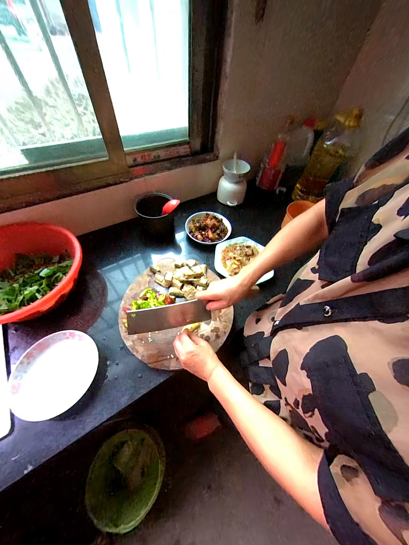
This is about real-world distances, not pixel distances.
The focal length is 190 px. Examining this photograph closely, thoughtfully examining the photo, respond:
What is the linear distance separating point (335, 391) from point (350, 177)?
886 mm

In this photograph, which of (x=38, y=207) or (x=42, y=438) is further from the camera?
(x=38, y=207)

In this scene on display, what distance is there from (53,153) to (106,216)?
8.51 inches

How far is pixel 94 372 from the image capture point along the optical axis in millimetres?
426

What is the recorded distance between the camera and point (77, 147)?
555mm

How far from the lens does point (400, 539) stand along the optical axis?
0.436ft

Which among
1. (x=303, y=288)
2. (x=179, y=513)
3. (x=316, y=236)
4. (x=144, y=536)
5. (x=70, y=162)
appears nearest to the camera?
(x=303, y=288)

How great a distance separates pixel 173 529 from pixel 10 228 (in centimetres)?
135.0

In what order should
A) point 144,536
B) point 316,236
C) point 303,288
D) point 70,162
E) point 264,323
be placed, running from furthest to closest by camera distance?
point 144,536, point 70,162, point 264,323, point 316,236, point 303,288

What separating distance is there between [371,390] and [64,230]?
72.0 cm

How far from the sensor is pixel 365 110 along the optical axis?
620 mm

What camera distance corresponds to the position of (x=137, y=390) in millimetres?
431

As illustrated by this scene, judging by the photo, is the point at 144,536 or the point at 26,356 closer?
the point at 26,356

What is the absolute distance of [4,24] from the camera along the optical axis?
48.5cm

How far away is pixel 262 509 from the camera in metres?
0.879

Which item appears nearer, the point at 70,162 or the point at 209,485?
the point at 70,162

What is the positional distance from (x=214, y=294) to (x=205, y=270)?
0.186 metres

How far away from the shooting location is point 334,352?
197mm

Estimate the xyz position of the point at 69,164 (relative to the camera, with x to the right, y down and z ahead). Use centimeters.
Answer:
(-38.5, -30.8, 53.3)

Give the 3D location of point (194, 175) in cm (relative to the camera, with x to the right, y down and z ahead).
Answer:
(-4.3, -40.4, 77.7)

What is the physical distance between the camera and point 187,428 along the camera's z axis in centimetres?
95.2

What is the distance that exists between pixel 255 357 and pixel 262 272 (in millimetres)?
181

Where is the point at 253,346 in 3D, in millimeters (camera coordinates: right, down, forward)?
(105, 159, 401)
